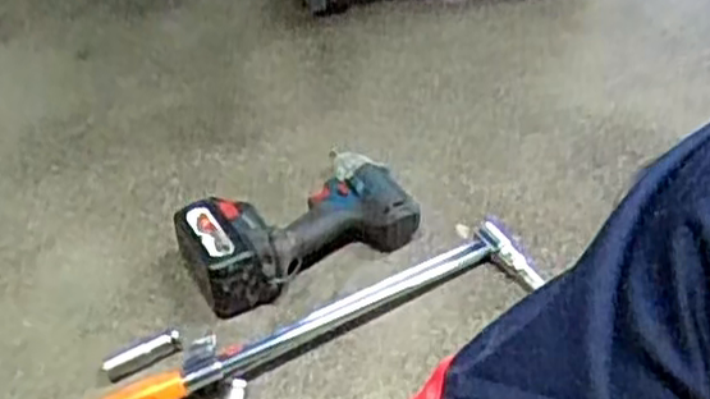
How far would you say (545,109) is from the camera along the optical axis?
108.1cm

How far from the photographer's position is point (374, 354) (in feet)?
2.924

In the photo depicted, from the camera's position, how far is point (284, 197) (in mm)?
1047

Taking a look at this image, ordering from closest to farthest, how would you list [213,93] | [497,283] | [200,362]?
[200,362], [497,283], [213,93]

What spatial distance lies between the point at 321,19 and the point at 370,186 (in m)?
0.292

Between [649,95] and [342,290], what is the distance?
1.501 ft

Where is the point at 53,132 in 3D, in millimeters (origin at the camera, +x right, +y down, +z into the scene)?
(-390, -87, 1159)

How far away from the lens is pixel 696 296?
0.208 meters

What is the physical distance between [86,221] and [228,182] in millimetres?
169

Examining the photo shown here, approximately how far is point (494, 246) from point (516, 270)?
3.4cm

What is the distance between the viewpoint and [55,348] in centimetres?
93.5

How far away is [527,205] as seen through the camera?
3.310ft

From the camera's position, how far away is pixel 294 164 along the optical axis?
1.063 m

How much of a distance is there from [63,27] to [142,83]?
232 millimetres

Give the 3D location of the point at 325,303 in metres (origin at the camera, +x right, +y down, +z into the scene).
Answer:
(-0.031, 0.110, 0.945)

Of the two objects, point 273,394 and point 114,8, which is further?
point 114,8

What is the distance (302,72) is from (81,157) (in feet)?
0.972

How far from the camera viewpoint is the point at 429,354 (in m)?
0.878

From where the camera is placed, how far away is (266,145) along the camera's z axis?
3.557ft

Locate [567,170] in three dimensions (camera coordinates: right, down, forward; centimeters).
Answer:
(24.3, -3.3, 102.2)

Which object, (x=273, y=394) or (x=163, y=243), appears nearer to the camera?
(x=273, y=394)

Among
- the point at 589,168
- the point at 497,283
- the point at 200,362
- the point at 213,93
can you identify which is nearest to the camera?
the point at 200,362

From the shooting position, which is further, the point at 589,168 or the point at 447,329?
the point at 589,168
